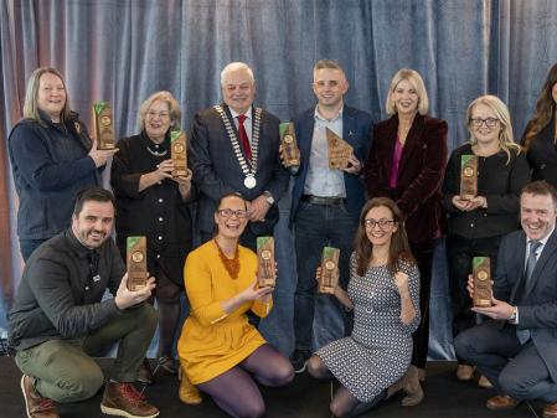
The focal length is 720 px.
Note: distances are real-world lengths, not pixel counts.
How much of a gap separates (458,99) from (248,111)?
1.40 meters

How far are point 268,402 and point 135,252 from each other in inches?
40.4

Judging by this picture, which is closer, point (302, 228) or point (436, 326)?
point (302, 228)

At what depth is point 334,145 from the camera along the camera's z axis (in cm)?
364

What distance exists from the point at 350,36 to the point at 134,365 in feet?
7.70

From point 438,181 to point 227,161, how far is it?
109cm

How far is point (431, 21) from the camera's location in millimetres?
4347

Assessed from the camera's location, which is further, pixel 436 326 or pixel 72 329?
pixel 436 326

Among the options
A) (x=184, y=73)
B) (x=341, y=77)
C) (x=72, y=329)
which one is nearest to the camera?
(x=72, y=329)

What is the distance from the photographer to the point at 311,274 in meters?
3.91

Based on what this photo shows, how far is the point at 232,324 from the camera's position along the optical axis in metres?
3.52

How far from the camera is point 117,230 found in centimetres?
384

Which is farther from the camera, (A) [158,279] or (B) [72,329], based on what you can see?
(A) [158,279]

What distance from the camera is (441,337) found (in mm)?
4556

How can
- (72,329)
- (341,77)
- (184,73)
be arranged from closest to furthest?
(72,329)
(341,77)
(184,73)

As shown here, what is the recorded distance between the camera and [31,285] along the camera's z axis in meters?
3.22

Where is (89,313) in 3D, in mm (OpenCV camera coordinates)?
(-811, 449, 3153)

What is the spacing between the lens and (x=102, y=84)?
14.8 ft

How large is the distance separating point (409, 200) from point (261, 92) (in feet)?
4.51

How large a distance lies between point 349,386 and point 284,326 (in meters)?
1.36

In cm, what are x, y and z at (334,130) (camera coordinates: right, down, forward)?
(29, -41, 380)

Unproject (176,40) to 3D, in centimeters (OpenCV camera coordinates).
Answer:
(-63, -104, 449)

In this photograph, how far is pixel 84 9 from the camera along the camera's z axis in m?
4.47
